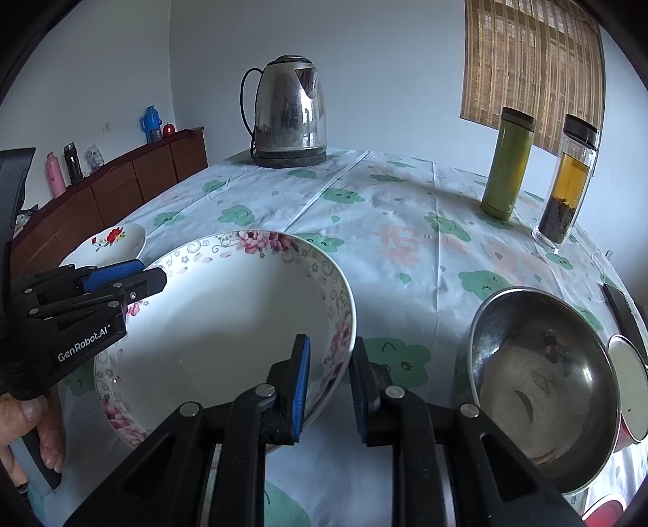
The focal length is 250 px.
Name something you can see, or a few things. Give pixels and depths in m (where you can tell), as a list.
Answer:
- tablecloth (388, 227): 0.283 m
- steel bowl (538, 389)

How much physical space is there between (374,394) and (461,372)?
4.8 centimetres

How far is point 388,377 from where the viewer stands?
86mm

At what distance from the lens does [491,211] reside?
0.335m

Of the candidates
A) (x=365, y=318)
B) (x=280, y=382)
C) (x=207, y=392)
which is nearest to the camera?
(x=280, y=382)

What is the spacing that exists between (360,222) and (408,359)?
0.595ft

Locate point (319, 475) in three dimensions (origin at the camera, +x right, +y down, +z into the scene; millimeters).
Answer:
(-4, 103, 101)

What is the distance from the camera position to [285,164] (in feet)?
1.504

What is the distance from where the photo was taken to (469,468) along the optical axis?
0.042 meters

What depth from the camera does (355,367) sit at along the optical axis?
3.68 inches

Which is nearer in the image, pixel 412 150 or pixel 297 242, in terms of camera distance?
pixel 297 242

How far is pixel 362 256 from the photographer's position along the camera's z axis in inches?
9.41

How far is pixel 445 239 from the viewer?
267 millimetres

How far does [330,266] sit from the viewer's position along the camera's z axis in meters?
0.155

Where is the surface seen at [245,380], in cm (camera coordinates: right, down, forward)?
(-5.1, 6.3, 14.0)

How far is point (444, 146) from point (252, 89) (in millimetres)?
1524

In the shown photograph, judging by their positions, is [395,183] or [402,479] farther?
[395,183]

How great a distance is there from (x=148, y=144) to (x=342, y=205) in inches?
96.16
